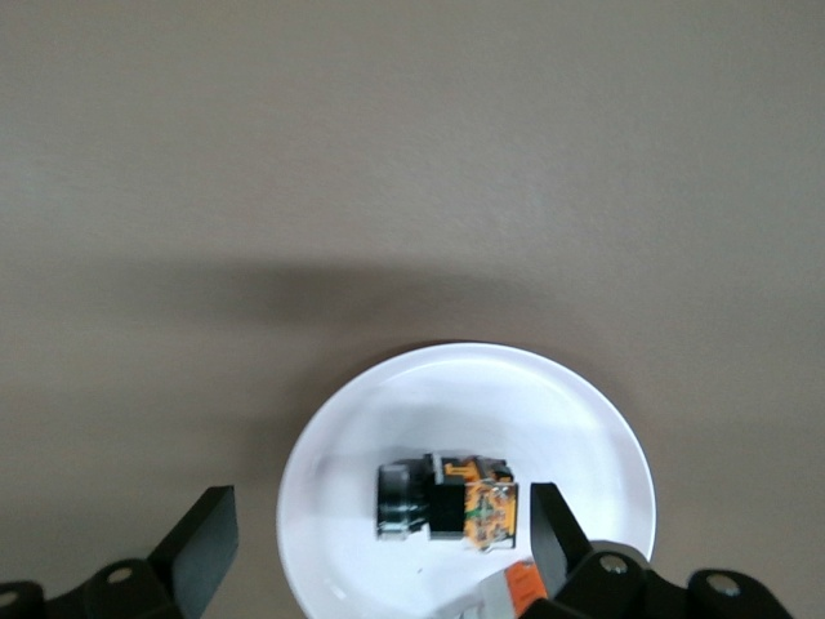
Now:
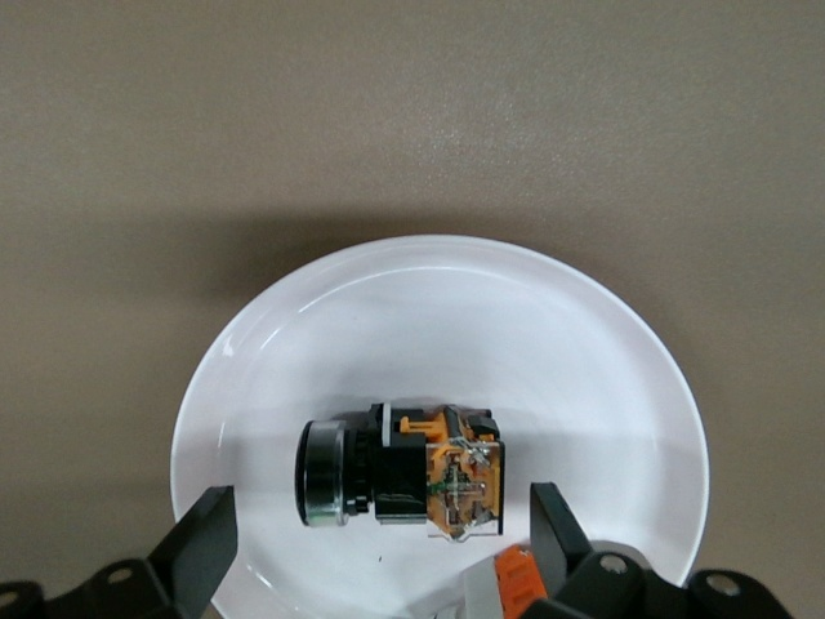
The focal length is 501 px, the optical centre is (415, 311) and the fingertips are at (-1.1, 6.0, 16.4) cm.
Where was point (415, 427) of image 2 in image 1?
[456, 471]
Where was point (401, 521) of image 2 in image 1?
[445, 537]
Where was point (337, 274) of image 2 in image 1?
[402, 364]
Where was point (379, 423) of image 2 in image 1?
[431, 467]
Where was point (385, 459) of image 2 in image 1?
[436, 493]
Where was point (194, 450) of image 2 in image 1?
[298, 484]
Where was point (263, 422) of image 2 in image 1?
[345, 464]
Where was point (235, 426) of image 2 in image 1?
[326, 467]
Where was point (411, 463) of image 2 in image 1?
[455, 496]
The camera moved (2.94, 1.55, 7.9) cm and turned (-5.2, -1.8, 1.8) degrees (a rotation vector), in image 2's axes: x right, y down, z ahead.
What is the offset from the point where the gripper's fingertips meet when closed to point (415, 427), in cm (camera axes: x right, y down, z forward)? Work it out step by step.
In image 1: (456, 471)
Lens distortion: small
With the camera's turn undone = (456, 471) rotated by (5.2, 1.8, -1.8) degrees = (475, 421)
Disparity in x = 475 - 415 = 60 px
Pixels from centre = 475 - 415 = 60 px
Depth = (focal length * move right - pixels from centre * move ahead) / disparity = (501 * 2.94 - 60 * 7.9) / 60 = (1472.94 - 474) / 60 = 998.94 / 60 = 16.6 cm
Right of the camera = (x - centre x) * depth / focal length = (415 - 415) * 16.6 / 501 = 0.0 cm
Down from the camera = (y - centre y) * depth / focal length = (427 - 311) * 16.6 / 501 = 3.8 cm
Offset = (right, down, depth) - fingertips = (0.0, 3.8, 16.6) - (-1.1, 6.0, 16.4) = (1.1, -2.2, 0.2) cm
Is that point where the fingertips would close? no
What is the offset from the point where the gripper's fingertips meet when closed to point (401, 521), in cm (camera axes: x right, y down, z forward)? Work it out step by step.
In image 1: (445, 537)
Lens distortion: small
With the camera's turn undone = (445, 537) rotated by (5.2, 1.8, -1.8) degrees = (466, 484)
Disparity in x = 466 - 401 = 65 px
Pixels from centre = 466 - 415 = 51 px
Depth = (focal length * move right - pixels from centre * move ahead) / disparity = (501 * 2.94 - 51 * 7.9) / 65 = (1472.94 - 402.9) / 65 = 1070.04 / 65 = 16.5 cm
Right of the camera = (x - centre x) * depth / focal length = (401 - 415) * 16.5 / 501 = -0.5 cm
Down from the camera = (y - centre y) * depth / focal length = (521 - 311) * 16.5 / 501 = 6.9 cm
Offset = (right, down, depth) - fingertips = (-0.5, 6.9, 16.5) - (-1.1, 6.0, 16.4) = (0.6, 0.9, 0.1) cm
Is that point where the fingertips would close? maybe
